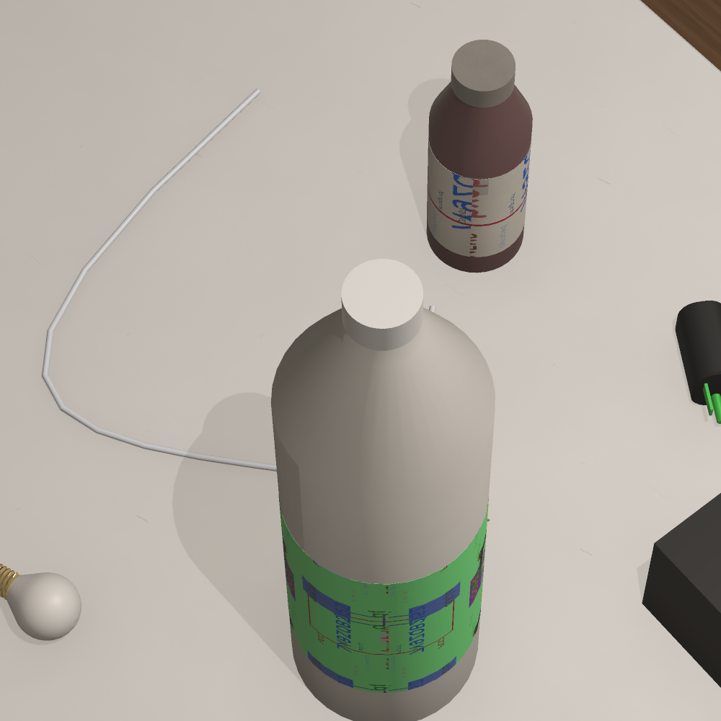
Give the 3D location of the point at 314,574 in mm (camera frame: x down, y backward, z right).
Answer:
(89, -1058, -19)

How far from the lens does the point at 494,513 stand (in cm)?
122.8

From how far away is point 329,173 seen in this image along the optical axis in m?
1.33

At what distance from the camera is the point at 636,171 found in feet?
4.35

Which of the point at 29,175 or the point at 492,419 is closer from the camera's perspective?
the point at 492,419

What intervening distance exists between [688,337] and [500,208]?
112mm

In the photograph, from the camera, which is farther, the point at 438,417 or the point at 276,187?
the point at 276,187

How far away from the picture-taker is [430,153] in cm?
123.5

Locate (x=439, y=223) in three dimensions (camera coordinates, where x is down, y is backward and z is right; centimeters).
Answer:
(-6.9, -127.3, 4.0)

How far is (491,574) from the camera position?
1212 millimetres

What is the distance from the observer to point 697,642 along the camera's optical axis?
1173 millimetres

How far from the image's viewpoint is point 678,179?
132.4 centimetres

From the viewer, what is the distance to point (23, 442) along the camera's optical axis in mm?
1251

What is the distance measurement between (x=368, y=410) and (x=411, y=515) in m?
0.06

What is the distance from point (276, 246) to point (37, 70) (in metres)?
0.17

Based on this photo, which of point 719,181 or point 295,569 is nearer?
point 295,569

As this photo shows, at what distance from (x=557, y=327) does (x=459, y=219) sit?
7.7 centimetres
